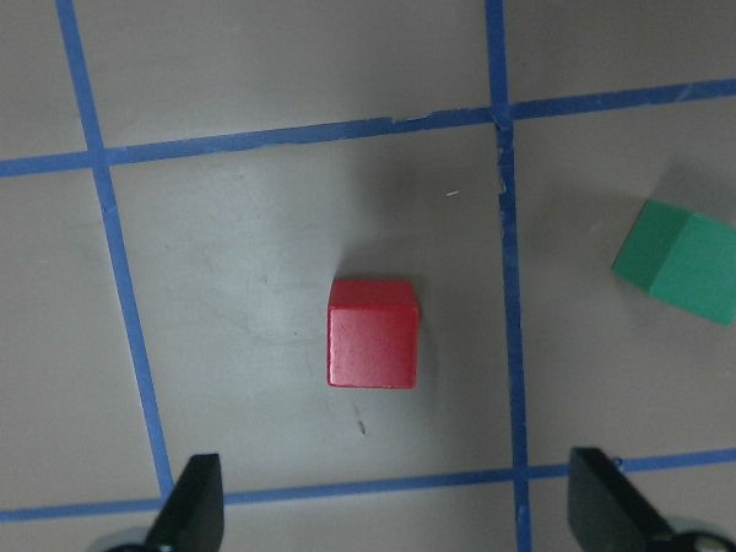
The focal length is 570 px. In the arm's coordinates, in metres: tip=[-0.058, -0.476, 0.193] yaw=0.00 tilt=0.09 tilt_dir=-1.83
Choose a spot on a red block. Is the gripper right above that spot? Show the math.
Red block: at (372, 313)
Going straight down, the gripper lands at: (378, 312)
Offset right in the picture ≈ -0.003 m
Offset up in the picture ≈ -0.001 m
Picture right, in the arm's axes = (cos(yaw), sin(yaw)) = (cos(0.00), sin(0.00)) = (1.000, 0.000)
Picture up, in the arm's axes = (-sin(yaw), cos(yaw)) = (0.000, 1.000)
Move = offset right × picture right + offset up × picture up = -0.003 × (1.000, 0.000) + (-0.001) × (0.000, 1.000) = (-0.003, -0.001) m
Goal = tip + move = (-0.058, -0.476) + (-0.003, -0.001) = (-0.061, -0.477) m
Distance to move = √((-0.003)² + (-0.001)²) = 0.003 m
Lined up (within 0.02 m)? 0.003 < 0.02, so yes
